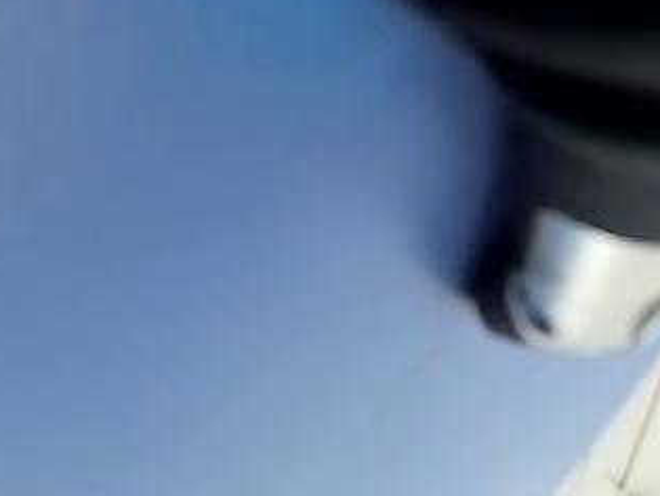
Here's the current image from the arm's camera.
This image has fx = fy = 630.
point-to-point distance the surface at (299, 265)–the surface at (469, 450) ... 2 in
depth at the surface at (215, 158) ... 2 in
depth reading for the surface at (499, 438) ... 4 in
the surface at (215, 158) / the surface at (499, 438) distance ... 3 in
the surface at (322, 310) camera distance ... 3 in
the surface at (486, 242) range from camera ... 3 in
